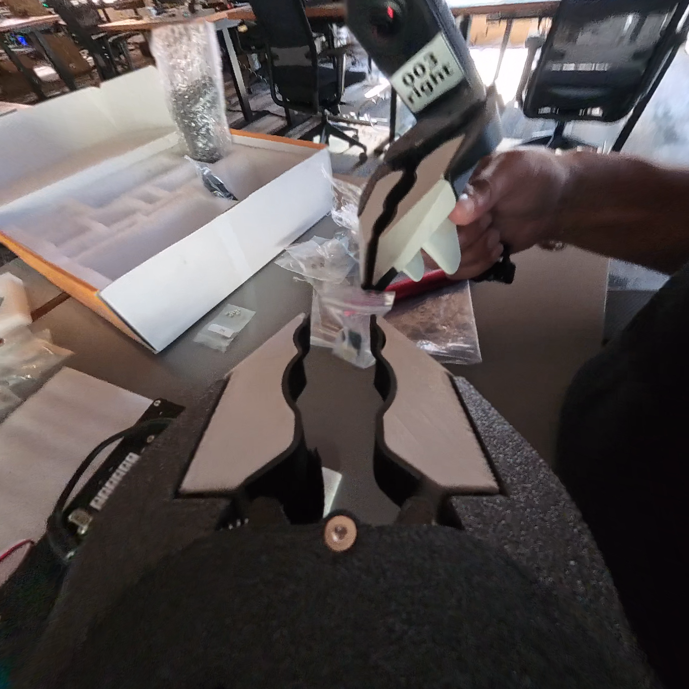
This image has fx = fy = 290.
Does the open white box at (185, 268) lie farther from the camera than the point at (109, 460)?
Yes.
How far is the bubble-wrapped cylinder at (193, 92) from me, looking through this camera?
41.7 centimeters.
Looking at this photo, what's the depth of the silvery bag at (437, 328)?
29.7 centimeters.
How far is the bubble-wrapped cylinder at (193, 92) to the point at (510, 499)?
58.7 centimeters.
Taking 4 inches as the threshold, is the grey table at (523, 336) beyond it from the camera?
Yes.
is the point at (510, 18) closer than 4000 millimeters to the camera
Yes.
